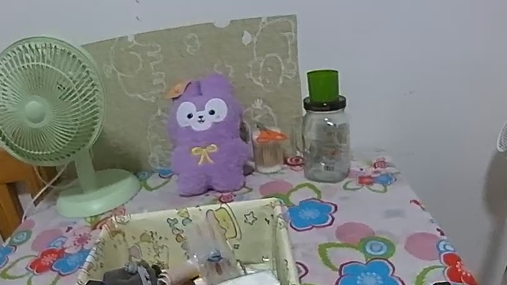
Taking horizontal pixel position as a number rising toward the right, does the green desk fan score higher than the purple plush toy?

no

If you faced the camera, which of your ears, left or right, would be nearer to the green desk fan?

right

